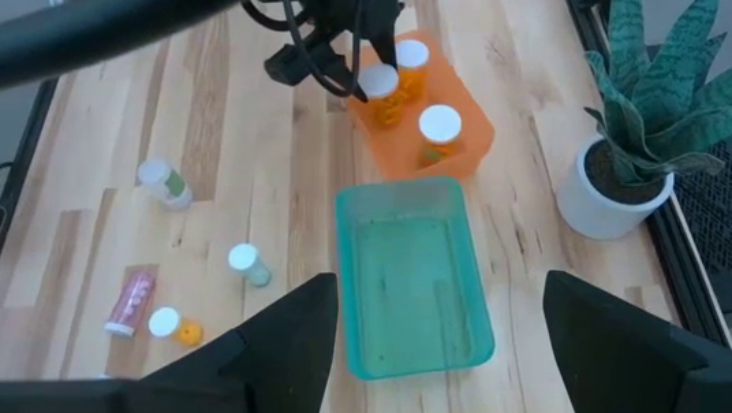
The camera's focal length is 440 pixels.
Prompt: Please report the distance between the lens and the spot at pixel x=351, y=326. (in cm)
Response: 43.3 cm

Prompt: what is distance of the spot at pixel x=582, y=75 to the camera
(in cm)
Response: 58.6 cm

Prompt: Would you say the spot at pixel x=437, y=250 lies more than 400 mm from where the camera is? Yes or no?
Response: yes

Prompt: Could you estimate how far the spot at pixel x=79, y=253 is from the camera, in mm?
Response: 506 mm

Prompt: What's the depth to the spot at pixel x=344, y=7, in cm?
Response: 40.3 cm

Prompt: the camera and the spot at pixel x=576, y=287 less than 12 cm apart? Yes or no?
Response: yes

